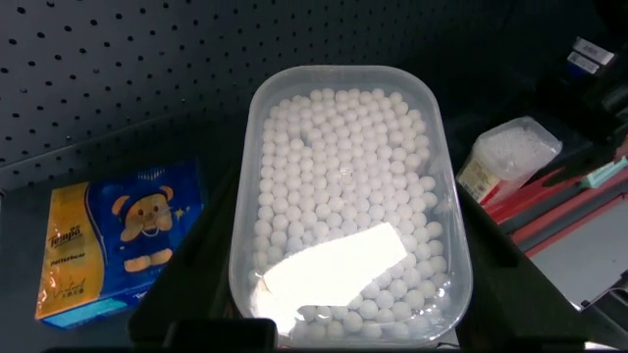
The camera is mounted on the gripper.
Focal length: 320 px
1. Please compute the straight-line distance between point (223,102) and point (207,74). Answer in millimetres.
My estimate is 51 mm.
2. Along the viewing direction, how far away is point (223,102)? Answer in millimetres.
Depth: 476 mm.
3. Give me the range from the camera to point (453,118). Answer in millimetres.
I'd say 507 mm.
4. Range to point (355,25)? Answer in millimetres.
483 mm or so.
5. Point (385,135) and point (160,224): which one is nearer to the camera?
That would be point (385,135).
